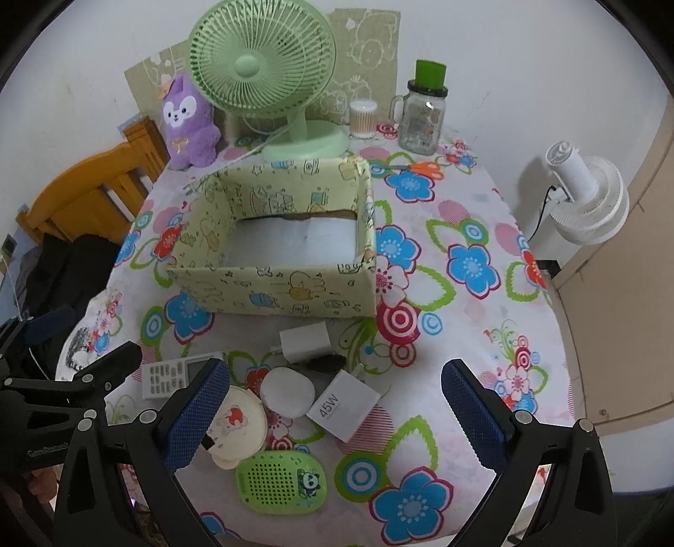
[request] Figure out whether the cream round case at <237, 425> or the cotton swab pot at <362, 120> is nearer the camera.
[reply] cream round case
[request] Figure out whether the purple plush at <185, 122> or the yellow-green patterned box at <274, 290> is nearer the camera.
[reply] yellow-green patterned box
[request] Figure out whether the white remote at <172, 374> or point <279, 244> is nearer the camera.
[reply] white remote at <172, 374>
